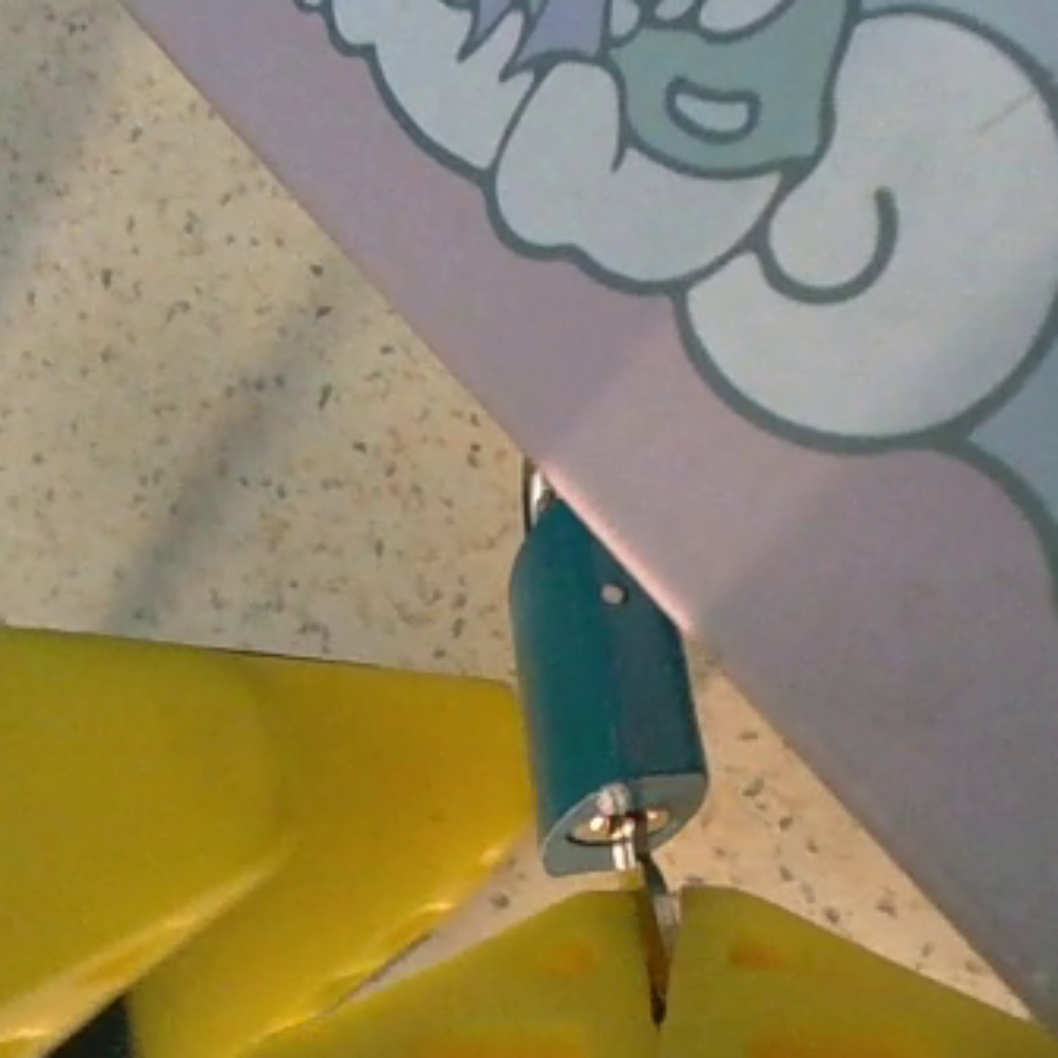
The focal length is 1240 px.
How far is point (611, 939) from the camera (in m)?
0.081
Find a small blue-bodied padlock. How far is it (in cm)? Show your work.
Location: (614, 737)
Endpoints: (518, 680), (684, 658)
Size in the image = sqrt((684 - 518)^2 + (680 - 658)^2) = 167 px
Real size ≈ 1.3 cm
Distance from the camera = focal length * real size / size in the image = 1240 * 1.3 / 167 = 9.7 cm
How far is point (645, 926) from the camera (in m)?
0.084
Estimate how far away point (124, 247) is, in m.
0.241
